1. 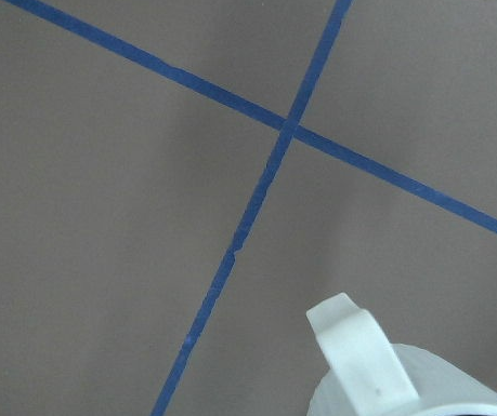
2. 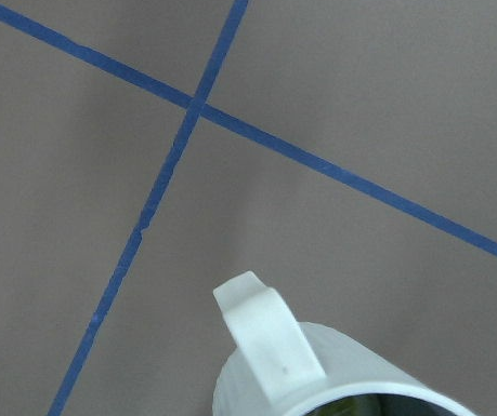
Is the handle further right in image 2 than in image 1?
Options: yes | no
no

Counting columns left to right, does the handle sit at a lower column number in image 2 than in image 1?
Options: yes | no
yes

